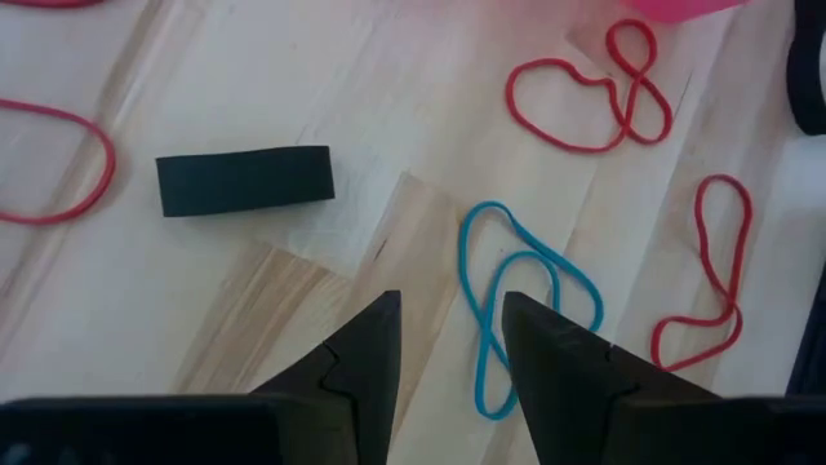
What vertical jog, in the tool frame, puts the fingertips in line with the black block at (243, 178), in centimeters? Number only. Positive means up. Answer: 2.7
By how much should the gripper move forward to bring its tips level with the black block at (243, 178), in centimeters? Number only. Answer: 3.5
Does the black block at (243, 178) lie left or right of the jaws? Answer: left
